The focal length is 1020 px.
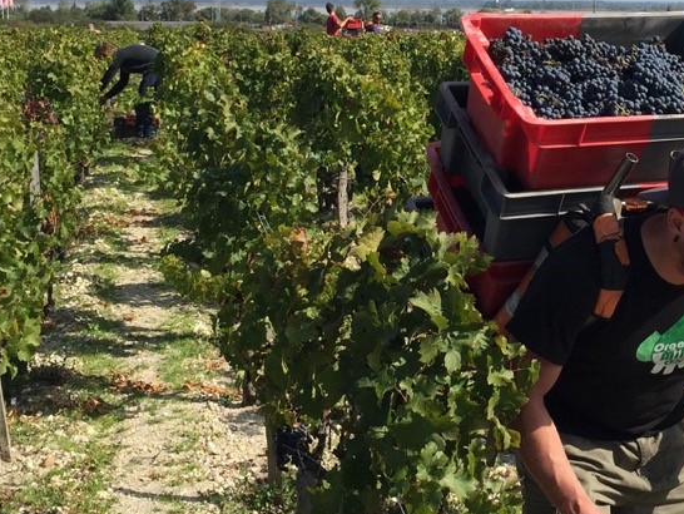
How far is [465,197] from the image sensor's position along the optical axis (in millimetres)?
3462

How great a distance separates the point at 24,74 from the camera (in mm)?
16356

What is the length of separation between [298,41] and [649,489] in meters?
20.8

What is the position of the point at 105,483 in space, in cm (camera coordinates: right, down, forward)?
(-127, 122, 607)

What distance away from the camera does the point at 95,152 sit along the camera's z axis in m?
15.1

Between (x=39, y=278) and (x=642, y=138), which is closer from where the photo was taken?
(x=642, y=138)

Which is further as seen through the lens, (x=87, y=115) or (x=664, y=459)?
(x=87, y=115)

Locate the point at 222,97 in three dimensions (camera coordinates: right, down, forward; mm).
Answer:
(-1038, -1417, 9140)

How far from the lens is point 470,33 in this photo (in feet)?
10.6

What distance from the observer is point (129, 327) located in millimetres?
8924

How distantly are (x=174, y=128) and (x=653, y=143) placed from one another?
10.9m

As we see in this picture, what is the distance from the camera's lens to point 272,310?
13.0 ft

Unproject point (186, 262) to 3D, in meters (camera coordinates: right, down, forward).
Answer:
(-1.47, 0.03, 10.26)

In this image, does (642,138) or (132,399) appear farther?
(132,399)

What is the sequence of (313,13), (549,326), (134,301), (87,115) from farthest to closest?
(313,13)
(87,115)
(134,301)
(549,326)

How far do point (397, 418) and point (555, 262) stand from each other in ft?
2.39

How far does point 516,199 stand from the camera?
288 centimetres

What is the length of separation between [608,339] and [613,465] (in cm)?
45

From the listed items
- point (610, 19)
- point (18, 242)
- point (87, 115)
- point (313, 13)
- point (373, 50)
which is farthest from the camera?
point (313, 13)

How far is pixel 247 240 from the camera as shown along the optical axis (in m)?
7.58

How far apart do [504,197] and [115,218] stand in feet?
35.1

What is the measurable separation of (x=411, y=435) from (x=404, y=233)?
0.58 metres

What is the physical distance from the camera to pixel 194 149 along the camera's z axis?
8.93 m
